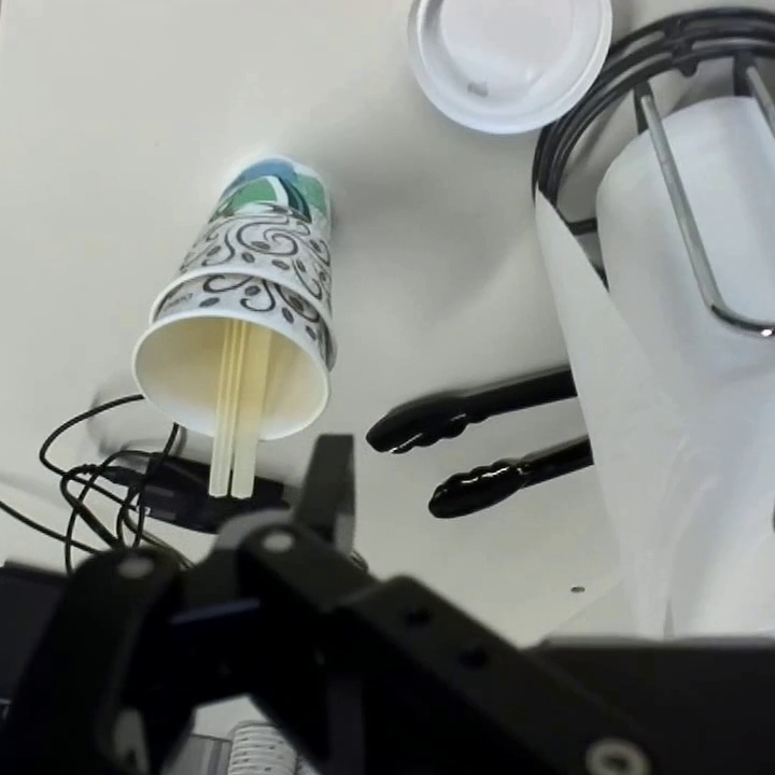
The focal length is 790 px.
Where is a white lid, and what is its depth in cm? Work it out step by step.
Pixel: (506, 55)
Opposite edges: (411, 67), (601, 67)
Apparent size = 601 − 411 = 190 px
Real size ≈ 8.9 cm
Depth = focal length × real size ÷ apparent size = 790 × 8.9 ÷ 190 = 37.0 cm
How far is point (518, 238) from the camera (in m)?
0.466
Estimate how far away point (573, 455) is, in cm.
60.8
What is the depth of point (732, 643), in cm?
9.8
